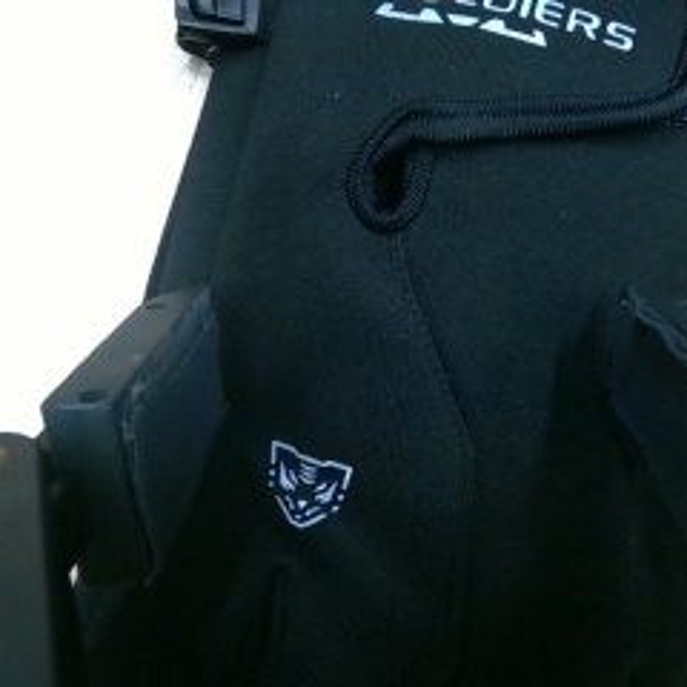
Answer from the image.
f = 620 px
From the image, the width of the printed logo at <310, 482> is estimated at 1 cm.
